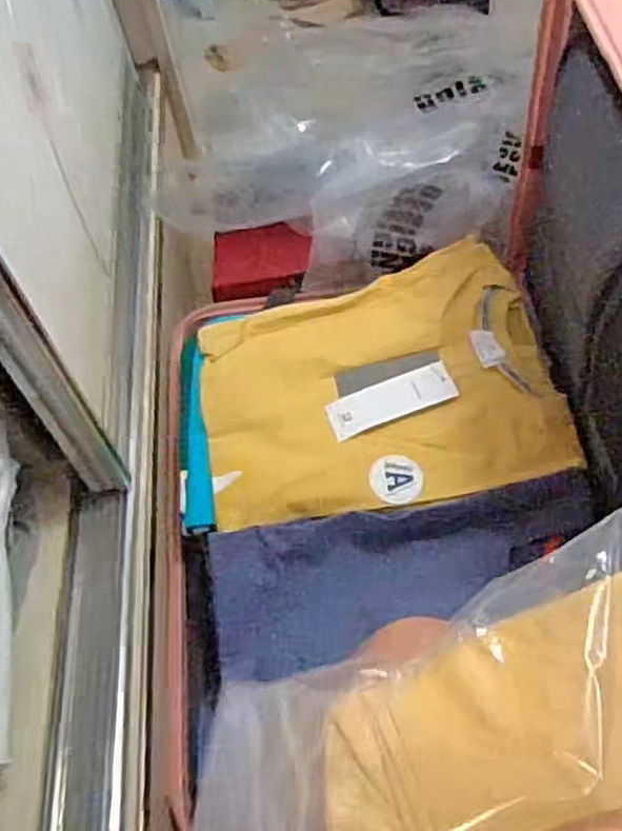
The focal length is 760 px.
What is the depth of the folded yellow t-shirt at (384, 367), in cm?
74.6
